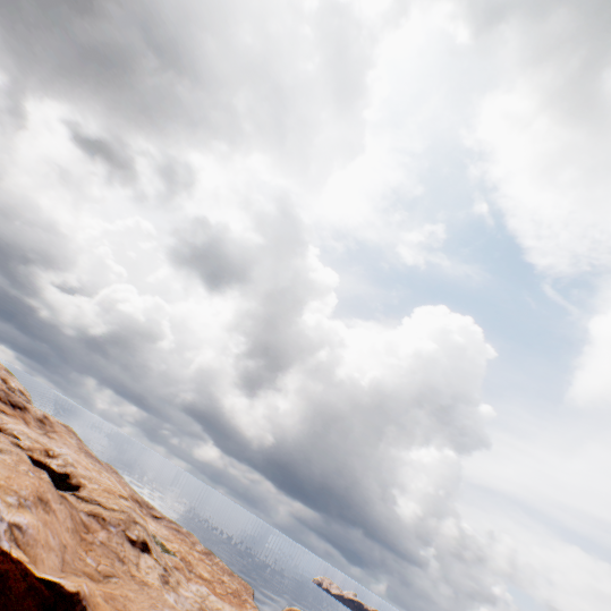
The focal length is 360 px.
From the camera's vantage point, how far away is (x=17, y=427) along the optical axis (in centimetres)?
4217

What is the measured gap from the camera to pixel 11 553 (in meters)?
20.4

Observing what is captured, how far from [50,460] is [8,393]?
14.7 meters

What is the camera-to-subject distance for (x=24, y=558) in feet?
67.3

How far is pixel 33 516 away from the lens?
23.8 metres

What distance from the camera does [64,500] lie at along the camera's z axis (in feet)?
94.0

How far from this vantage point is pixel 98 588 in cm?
2446

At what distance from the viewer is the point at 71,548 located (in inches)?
1051

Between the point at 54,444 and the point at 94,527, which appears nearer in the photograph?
the point at 94,527

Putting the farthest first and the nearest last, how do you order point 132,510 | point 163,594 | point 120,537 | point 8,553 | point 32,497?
point 132,510
point 120,537
point 163,594
point 32,497
point 8,553

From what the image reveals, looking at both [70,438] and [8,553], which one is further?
[70,438]

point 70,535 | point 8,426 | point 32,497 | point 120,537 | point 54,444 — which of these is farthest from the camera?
point 54,444

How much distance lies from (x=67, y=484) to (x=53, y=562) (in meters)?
13.6

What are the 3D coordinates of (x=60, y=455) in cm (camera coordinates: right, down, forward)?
(-2469, 1498, 3891)

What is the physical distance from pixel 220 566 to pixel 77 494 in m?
29.8

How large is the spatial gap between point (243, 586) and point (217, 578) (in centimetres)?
483

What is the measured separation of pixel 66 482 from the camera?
35.7 metres

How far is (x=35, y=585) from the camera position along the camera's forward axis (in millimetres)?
20153

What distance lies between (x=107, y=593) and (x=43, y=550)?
507cm

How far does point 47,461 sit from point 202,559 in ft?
92.2

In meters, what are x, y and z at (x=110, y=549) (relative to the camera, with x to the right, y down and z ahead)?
(-15.12, 18.91, 30.20)

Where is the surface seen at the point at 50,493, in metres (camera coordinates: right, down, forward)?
(-17.78, 13.05, 27.07)

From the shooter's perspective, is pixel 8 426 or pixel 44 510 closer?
pixel 44 510
